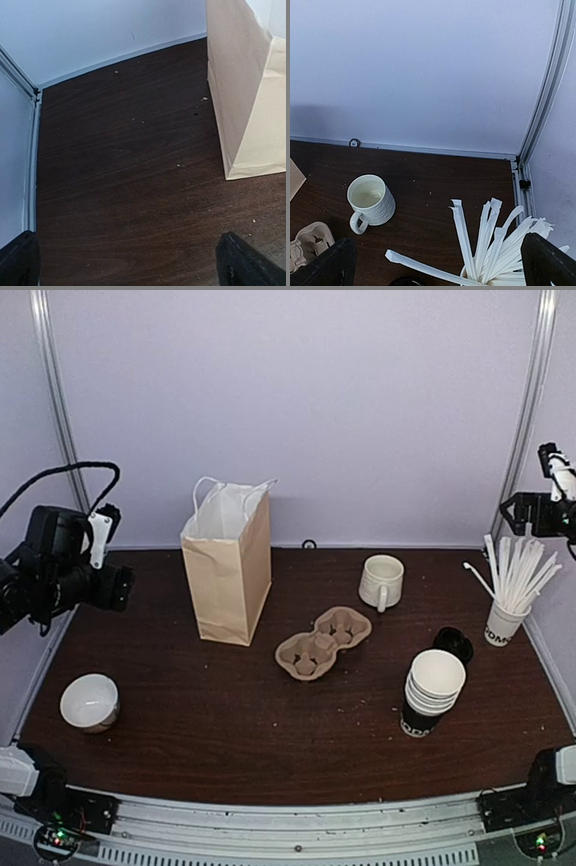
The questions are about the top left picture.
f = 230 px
Report fingertip-to-bag at (252, 100) range.
(a) 9.4 centimetres (b) 23.2 centimetres (c) 14.7 centimetres
Answer: c
